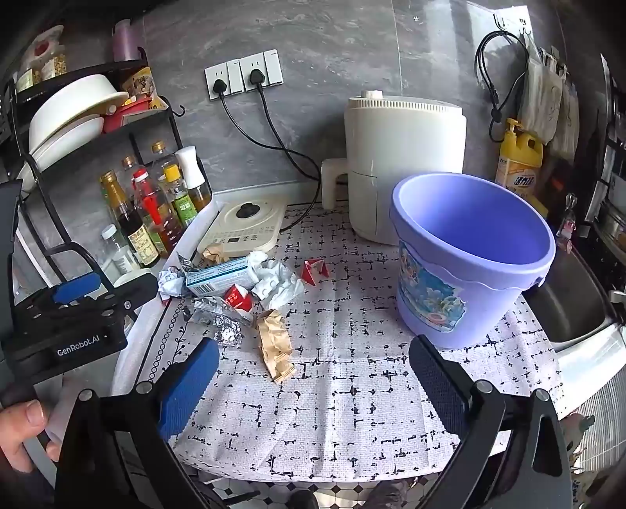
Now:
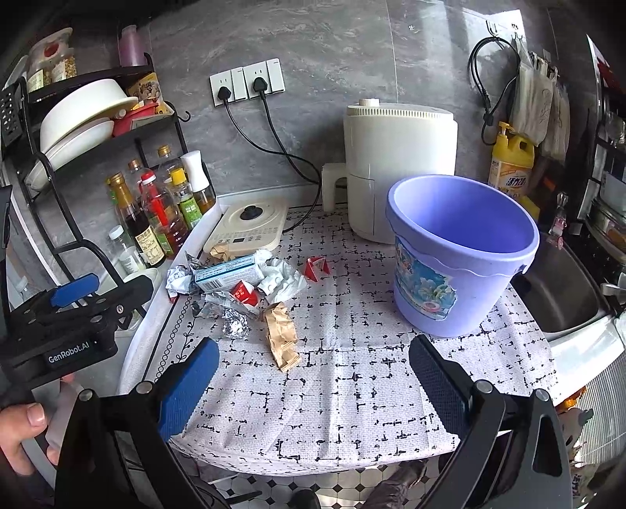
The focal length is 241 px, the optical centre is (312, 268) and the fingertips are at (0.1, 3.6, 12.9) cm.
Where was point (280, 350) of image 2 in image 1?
[274, 361]
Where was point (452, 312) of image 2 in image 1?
[460, 324]
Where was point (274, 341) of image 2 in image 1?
[267, 351]
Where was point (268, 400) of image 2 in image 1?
[261, 413]
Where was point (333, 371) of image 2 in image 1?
[329, 384]
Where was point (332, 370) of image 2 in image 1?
[329, 383]
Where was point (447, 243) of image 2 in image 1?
[456, 251]
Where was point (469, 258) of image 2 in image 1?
[481, 269]
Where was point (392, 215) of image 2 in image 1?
[397, 217]
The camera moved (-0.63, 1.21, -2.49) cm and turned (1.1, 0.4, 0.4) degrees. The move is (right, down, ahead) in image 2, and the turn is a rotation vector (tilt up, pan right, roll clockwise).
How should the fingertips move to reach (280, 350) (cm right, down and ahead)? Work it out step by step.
Same point in image 1: (274, 361)
Lens distortion: too large to triangulate
Depth: about 30.1 cm
Right of the camera: about -4.2 cm
Down from the camera: about 10.7 cm
From the fingertips = (right, down, depth) - fingertips = (-4.2, 10.7, 30.1) - (0.1, 3.6, 12.9) = (-4.3, 7.1, 17.2) cm
Between the fingers? no
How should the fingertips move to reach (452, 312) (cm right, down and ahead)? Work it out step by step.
Same point in image 1: (460, 324)
Lens distortion: too large to triangulate
Depth: about 23.9 cm
Right of the camera: about 16.0 cm
Down from the camera: about 5.0 cm
From the fingertips = (right, down, depth) - fingertips = (16.0, 5.0, 23.9) - (0.1, 3.6, 12.9) = (15.9, 1.4, 11.0) cm
Between the fingers? no
